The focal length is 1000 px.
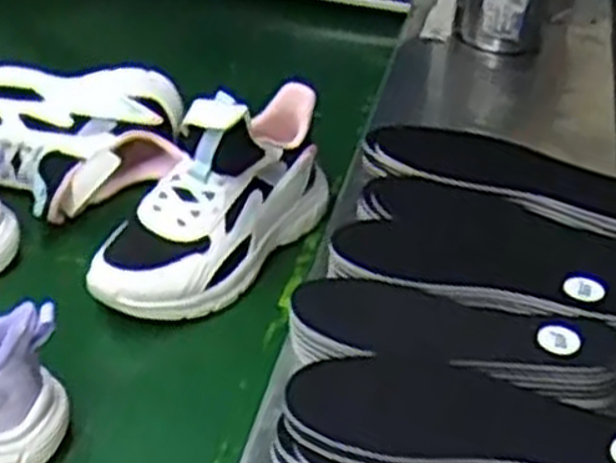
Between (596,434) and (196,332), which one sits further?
(196,332)

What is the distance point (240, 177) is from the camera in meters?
0.767

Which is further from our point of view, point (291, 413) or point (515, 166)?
point (515, 166)

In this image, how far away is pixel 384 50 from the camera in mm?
1292

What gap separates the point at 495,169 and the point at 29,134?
406 millimetres

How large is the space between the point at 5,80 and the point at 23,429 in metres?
0.375

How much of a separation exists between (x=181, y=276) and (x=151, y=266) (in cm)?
2.4

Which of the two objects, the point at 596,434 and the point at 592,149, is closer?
the point at 596,434

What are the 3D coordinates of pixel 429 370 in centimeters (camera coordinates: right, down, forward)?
(7.8, 8.8, 63.9)

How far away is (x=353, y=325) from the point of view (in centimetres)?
67.8

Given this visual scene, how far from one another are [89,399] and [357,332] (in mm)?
192

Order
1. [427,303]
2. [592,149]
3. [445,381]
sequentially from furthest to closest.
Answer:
[592,149]
[427,303]
[445,381]

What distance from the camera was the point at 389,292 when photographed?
28.13 inches

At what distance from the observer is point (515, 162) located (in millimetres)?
877

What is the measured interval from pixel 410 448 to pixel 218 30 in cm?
92.3

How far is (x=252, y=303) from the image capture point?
81.4 centimetres

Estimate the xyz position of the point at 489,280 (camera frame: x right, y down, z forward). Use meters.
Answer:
(0.134, 0.036, 0.741)

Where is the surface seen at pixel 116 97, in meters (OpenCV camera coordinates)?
(-0.174, -0.121, 0.900)

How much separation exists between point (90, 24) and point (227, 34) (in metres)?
0.230

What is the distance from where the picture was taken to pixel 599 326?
0.694 m

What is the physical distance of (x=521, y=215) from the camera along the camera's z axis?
0.838 metres

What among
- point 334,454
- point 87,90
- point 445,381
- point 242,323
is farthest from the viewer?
point 87,90

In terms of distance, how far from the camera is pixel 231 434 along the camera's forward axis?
0.673 metres
